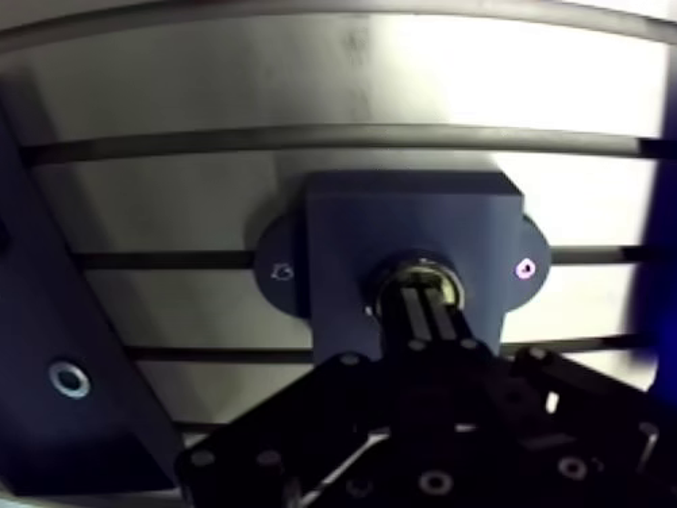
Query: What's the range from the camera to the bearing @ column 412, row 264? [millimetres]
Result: Estimated at 175 millimetres.
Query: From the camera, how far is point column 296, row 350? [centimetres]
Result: Its depth is about 23.9 centimetres.
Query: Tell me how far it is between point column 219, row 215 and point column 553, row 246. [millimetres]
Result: Just about 138 millimetres.
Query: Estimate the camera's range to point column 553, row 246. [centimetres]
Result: Roughly 20.6 centimetres.
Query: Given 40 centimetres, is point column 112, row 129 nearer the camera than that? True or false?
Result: True.
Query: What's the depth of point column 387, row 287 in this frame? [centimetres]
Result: Close to 17.7 centimetres.
